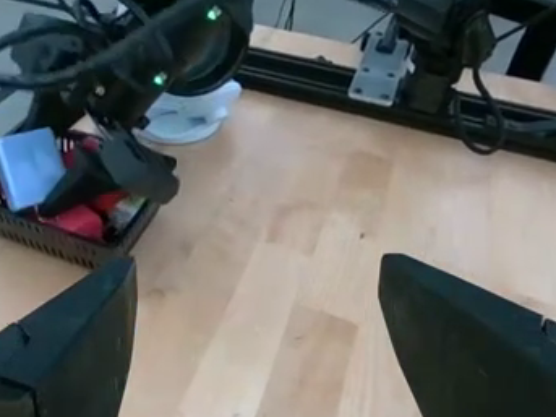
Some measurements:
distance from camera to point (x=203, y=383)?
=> 35.0 cm.
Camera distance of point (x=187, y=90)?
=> 45.3 cm.
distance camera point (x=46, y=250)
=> 40.1 cm.
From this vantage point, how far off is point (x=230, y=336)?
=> 37.9 cm.
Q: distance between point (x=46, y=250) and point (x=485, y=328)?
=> 38.8 cm.
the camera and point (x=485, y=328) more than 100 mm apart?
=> No.
